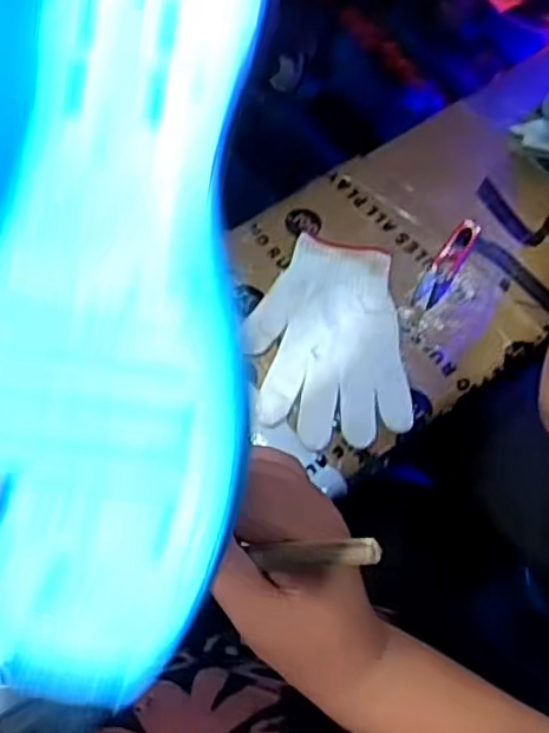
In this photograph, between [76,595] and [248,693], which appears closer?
[76,595]

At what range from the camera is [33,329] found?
0.598 ft

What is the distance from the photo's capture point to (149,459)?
0.595ft

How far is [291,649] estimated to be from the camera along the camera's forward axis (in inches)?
12.74

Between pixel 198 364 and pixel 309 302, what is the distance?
46.2 centimetres

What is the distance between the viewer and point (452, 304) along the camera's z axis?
26.20 inches

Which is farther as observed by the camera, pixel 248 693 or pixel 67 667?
pixel 248 693

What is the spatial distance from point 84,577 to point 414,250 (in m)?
0.56

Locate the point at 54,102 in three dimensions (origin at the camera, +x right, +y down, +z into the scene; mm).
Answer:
(-61, -71, 177)

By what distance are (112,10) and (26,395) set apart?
107 mm

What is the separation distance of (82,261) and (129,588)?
8.8cm

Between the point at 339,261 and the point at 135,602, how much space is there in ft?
1.71

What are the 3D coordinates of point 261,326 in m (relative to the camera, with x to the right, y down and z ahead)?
(-0.020, -0.036, 0.623)

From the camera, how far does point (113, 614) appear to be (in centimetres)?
17.1

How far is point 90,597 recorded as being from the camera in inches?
6.77

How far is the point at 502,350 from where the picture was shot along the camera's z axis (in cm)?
65.4

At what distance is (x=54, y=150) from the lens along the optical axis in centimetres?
17.8

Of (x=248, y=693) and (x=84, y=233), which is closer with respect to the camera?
(x=84, y=233)

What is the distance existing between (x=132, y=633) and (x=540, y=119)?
2.463 ft

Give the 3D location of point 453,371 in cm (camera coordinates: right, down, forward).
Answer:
(14.5, 0.4, 64.2)

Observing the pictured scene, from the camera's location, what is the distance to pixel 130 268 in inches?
7.24
